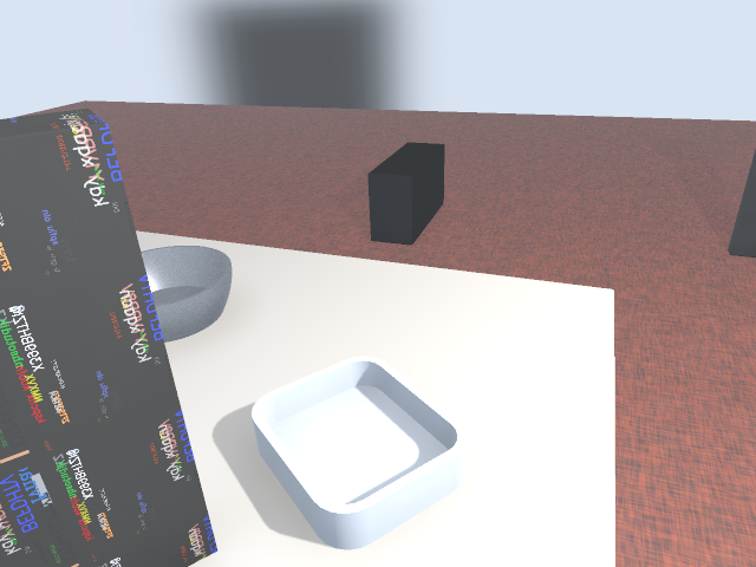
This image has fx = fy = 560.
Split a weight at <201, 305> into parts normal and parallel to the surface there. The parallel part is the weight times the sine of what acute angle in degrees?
78

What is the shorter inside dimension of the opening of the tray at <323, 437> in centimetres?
8.8

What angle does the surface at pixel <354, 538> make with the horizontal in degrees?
90

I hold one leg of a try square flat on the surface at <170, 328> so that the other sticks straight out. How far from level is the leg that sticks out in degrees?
21

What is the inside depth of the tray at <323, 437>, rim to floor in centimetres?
2.1

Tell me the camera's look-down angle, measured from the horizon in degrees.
28

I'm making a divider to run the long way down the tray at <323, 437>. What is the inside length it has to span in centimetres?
10.4

